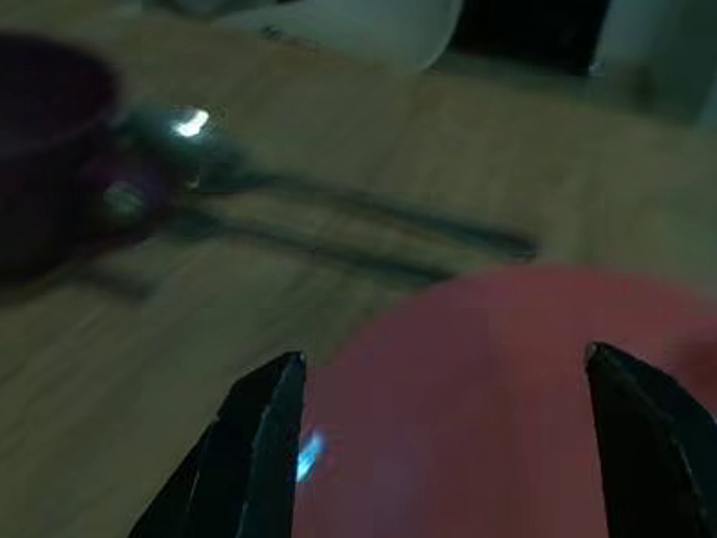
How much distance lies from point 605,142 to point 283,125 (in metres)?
0.177

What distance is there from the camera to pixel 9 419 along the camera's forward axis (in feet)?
0.699

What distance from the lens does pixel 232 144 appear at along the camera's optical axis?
34.5 centimetres

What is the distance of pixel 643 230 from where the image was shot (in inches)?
13.12

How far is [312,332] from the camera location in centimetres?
25.3

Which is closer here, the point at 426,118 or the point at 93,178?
the point at 93,178

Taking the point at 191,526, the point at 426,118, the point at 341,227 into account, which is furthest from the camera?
the point at 426,118

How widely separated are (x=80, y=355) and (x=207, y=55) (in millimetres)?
250

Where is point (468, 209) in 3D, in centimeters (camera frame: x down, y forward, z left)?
(-2.7, 32.7, -4.9)

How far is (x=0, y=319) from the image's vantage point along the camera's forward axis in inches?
9.61

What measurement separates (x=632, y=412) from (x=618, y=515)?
0.013m

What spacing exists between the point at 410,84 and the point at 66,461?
29.7 cm

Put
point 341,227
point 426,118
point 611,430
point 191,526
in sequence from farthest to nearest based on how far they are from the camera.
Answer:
point 426,118 → point 341,227 → point 611,430 → point 191,526

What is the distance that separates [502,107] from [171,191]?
0.201m

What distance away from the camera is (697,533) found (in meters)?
0.070

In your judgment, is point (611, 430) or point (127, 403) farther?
point (127, 403)

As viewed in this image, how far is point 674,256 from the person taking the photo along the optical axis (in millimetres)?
320

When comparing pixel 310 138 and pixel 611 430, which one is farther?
pixel 310 138

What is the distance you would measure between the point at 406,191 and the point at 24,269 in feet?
0.529

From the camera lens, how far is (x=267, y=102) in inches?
15.35

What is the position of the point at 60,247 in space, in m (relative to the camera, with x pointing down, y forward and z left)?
(-0.007, 0.248, 0.099)

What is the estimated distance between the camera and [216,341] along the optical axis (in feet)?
0.807

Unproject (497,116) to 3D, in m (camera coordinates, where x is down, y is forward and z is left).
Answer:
(-0.085, 0.407, -0.077)
